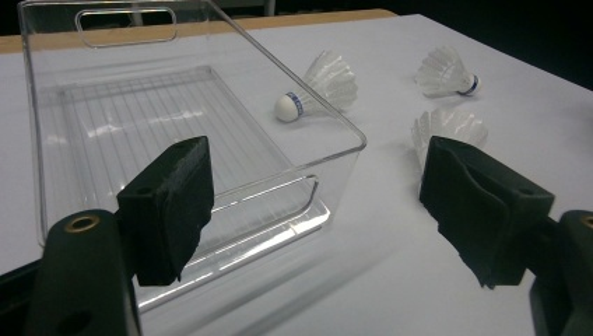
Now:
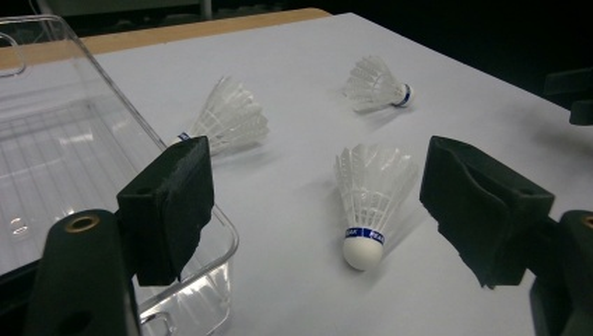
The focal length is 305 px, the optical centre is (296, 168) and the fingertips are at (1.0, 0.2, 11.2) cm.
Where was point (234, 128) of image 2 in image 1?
[331, 91]
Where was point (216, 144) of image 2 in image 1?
[312, 105]
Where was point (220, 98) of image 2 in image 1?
[322, 67]
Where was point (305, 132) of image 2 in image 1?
[382, 106]
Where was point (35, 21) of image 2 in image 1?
[191, 1]
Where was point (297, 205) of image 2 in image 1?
[378, 157]
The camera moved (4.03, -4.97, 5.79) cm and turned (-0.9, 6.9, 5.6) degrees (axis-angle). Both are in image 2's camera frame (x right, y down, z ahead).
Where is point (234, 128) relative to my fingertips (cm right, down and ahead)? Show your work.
In image 1: (331, 91)
Lens distortion: small
Corrected for the turn = (331, 91) rotated by (0.9, -6.9, -5.6) degrees = (286, 85)
Shift in x = 286 - 234 = 52 px
Pixels from centre = 286 - 296 = -10 px
Depth = (focal length * move right - pixels from centre * move ahead) / shift = (305 * 4.03 - (-10) * 5.79) / 52 = (1229.15 - (-57.9)) / 52 = 1287.05 / 52 = 24.8 cm
Right of the camera = (x - centre x) * depth / focal length = (234 - 296) * 24.8 / 305 = -5.0 cm
Down from the camera = (y - centre y) * depth / focal length = (128 - 168) * 24.8 / 305 = -3.3 cm
From the fingertips = (right, down, depth) - fingertips = (-5.0, -3.3, 24.8) - (1.0, 0.2, 11.2) = (-6.0, -3.5, 13.6) cm
Between the fingers? no
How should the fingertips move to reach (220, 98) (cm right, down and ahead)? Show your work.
In image 1: (322, 67)
Lens distortion: small
Corrected for the turn = (322, 67) rotated by (0.9, -6.9, -5.6) degrees = (275, 61)
Shift in x = 275 - 220 = 55 px
Pixels from centre = 275 - 296 = -21 px
Depth = (focal length * move right - pixels from centre * move ahead) / shift = (305 * 4.03 - (-21) * 5.79) / 55 = (1229.15 - (-121.59)) / 55 = 1350.74 / 55 = 24.6 cm
Right of the camera = (x - centre x) * depth / focal length = (220 - 296) * 24.6 / 305 = -6.1 cm
Down from the camera = (y - centre y) * depth / focal length = (98 - 168) * 24.6 / 305 = -5.6 cm
From the fingertips = (right, down, depth) - fingertips = (-6.1, -5.6, 24.6) - (1.0, 0.2, 11.2) = (-7.1, -5.8, 13.4) cm
Between the fingers? no
